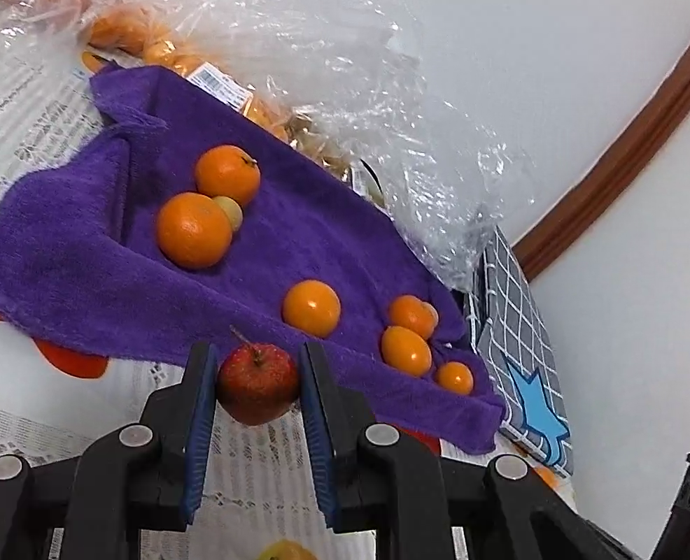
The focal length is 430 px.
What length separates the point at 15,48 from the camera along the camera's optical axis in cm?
19.5

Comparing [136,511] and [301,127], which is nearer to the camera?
[136,511]

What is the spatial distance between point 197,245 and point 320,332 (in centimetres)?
8.4

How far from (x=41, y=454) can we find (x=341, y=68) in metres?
0.45

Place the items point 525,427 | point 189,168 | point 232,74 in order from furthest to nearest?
point 525,427 > point 232,74 > point 189,168

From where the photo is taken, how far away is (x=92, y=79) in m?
0.24

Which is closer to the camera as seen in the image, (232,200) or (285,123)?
(232,200)

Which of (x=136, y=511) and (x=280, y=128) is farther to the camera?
(x=280, y=128)

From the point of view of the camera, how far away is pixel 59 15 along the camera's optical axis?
21.1cm

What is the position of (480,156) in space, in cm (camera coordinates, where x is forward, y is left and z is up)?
(39.6, -13.7, 11.6)

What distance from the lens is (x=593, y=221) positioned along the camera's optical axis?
735mm

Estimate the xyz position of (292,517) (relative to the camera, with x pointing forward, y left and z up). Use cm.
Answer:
(17.1, 1.8, -10.6)

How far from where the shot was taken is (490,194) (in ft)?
1.47

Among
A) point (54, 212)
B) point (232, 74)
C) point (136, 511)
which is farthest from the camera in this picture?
point (232, 74)

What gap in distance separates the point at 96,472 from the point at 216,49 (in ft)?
1.32

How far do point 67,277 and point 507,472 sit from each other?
0.15 metres

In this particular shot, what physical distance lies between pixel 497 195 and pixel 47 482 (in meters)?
0.46

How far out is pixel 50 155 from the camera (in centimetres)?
18.3

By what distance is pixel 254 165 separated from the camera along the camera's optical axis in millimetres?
266

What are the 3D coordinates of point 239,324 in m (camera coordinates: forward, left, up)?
(0.175, 0.043, -0.019)

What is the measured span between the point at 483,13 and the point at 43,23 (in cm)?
52.2

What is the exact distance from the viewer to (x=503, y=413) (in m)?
0.33

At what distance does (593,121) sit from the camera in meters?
0.65
